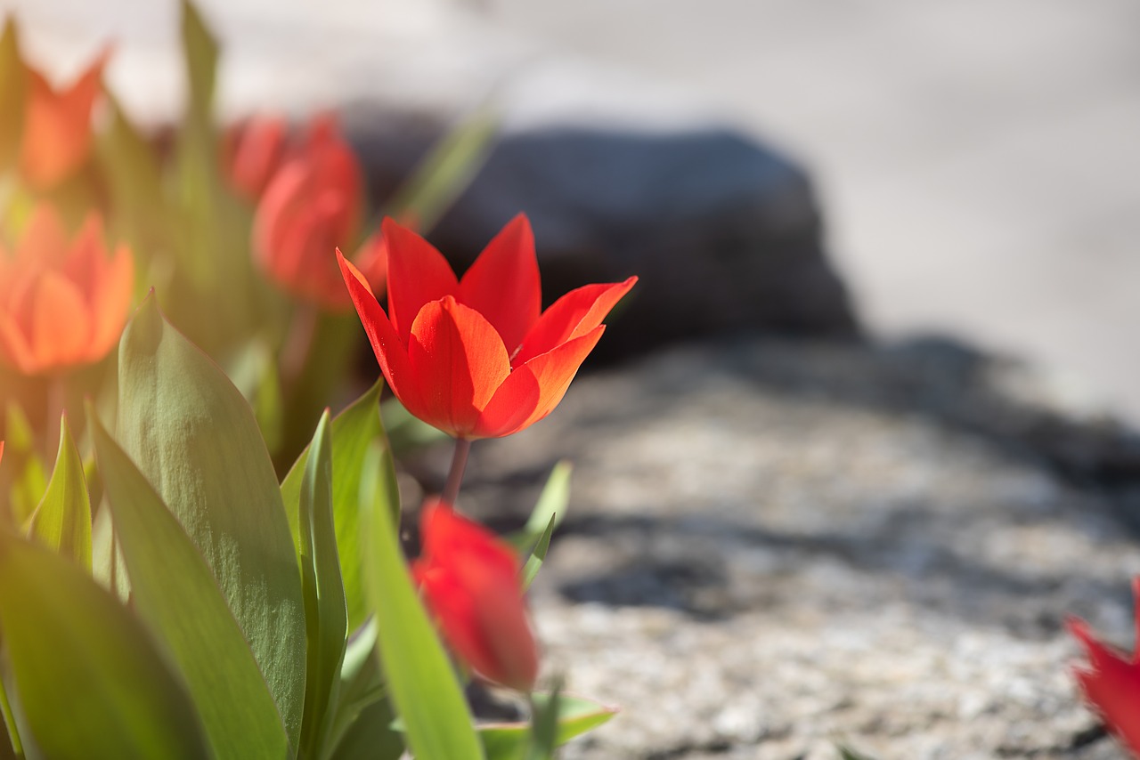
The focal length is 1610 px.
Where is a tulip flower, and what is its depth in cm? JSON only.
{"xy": [476, 332], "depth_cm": 39.4}
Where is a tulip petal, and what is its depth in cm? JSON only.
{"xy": [382, 337], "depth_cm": 39.8}
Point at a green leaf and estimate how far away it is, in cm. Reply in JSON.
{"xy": [216, 491], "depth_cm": 41.6}
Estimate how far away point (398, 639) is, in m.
0.36
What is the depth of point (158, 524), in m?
0.38
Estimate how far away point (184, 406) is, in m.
0.42
